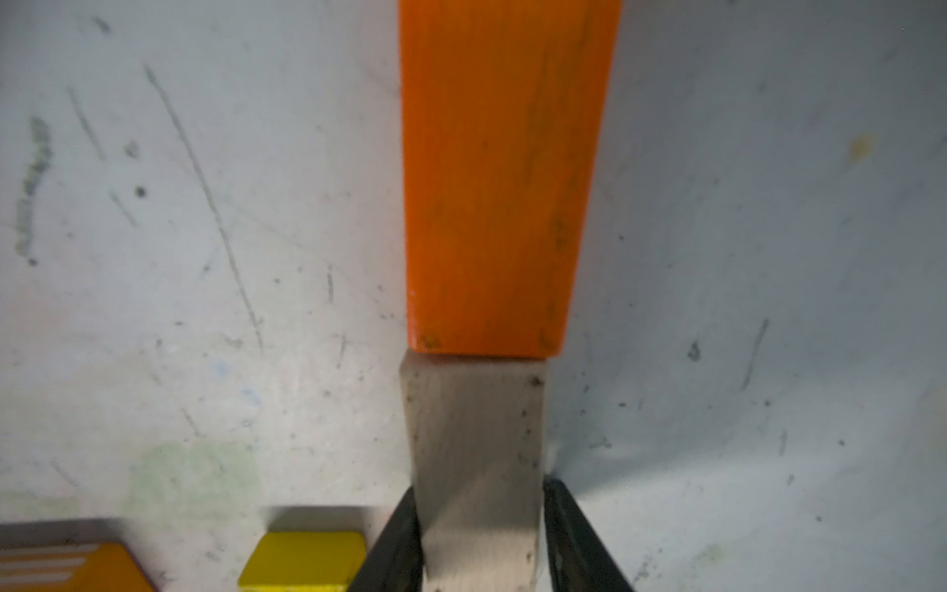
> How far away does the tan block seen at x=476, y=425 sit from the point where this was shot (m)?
Roughly 0.064 meters.
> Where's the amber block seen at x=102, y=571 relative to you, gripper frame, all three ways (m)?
Left by 0.109 meters, down by 0.018 meters and back by 0.010 meters.
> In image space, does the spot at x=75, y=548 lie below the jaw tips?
Yes.
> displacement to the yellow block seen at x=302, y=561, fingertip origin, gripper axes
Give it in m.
Left by 0.050 meters, down by 0.013 meters and back by 0.010 meters.
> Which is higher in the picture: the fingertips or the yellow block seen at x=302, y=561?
The fingertips.
